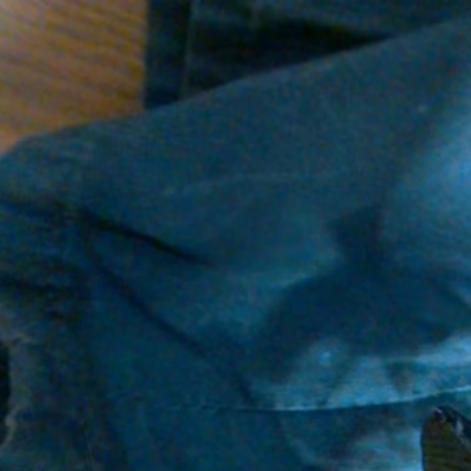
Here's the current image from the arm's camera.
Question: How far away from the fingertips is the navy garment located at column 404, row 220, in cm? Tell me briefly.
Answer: 6.5 cm, roughly.

